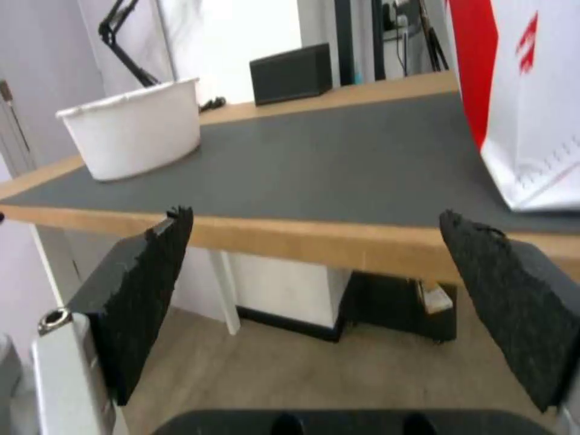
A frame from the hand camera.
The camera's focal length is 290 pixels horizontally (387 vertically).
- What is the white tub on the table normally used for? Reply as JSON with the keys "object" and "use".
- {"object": "white tub", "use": "holding or carrying things"}
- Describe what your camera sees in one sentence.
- Between two dark gripper fingers, there is a grey table with a wood-coloured edge holding a white tub, a black box-shaped object and a red and white bag, with a brownish floor below.
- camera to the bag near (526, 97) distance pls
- about 0.186 m
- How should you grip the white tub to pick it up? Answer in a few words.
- Pinch its rim, keeping it level.
